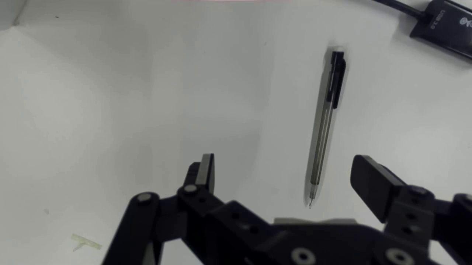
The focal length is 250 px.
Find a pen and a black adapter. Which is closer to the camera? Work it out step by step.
Pen: at (324, 129), depth ≈ 21.7 cm
Black adapter: at (446, 31), depth ≈ 17.2 cm
Depths: 17.2 < 21.7
Closer to the camera: black adapter
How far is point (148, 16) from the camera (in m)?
0.201
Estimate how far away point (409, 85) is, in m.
0.201
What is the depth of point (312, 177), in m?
0.238
